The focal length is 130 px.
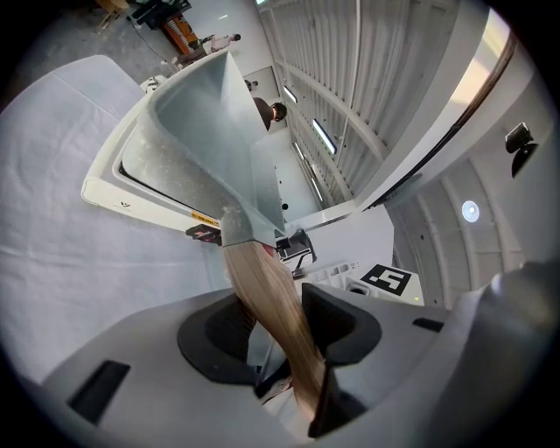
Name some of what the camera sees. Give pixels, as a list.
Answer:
- handle (273, 306)
- stove (131, 189)
- pan (206, 131)

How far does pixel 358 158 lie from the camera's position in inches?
92.87

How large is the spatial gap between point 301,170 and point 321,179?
4.035 ft

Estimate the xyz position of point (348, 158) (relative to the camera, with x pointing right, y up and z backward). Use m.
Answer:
(1.634, 1.474, -2.722)

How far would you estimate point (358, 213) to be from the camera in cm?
366.1

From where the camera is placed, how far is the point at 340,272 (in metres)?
3.249

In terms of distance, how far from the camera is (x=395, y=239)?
559.5cm

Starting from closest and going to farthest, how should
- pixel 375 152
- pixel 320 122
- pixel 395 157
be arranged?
pixel 395 157 < pixel 375 152 < pixel 320 122

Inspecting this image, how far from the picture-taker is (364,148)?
2.016 meters

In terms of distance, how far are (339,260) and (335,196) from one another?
7.567 ft

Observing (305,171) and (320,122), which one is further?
(305,171)

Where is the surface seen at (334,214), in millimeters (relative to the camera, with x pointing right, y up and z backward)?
(1294, 155, -2932)

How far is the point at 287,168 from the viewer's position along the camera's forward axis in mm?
6026

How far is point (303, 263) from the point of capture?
99.09 inches

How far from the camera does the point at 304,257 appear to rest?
247.5cm

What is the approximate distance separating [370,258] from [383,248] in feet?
1.752

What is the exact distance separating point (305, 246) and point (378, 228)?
2.679m

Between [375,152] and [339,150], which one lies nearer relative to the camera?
[375,152]
